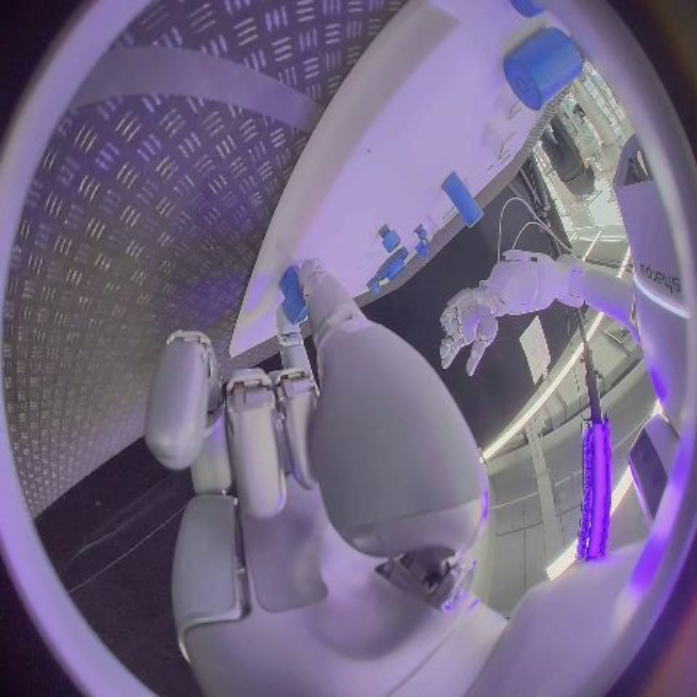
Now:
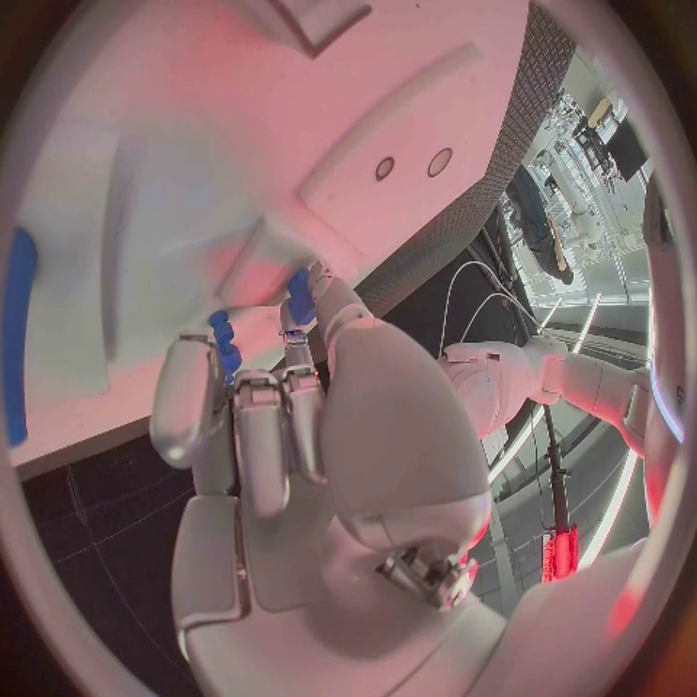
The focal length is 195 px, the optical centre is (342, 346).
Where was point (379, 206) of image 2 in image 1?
[481, 178]
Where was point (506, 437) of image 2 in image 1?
[548, 360]
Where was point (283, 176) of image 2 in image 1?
[467, 172]
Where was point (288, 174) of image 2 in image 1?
[468, 171]
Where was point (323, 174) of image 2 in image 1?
[475, 171]
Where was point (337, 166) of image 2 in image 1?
[479, 169]
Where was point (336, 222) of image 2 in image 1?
[469, 186]
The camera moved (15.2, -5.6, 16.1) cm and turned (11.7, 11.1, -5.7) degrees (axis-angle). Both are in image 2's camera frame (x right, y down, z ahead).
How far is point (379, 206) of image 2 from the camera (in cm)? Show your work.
Match in image 1: (481, 178)
Lens distortion: too large to triangulate
Depth by eye ≈ 12.0 cm
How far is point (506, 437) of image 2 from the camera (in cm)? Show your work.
Match in image 1: (548, 360)
Lens distortion: too large to triangulate
Depth by eye ≈ 93.4 cm
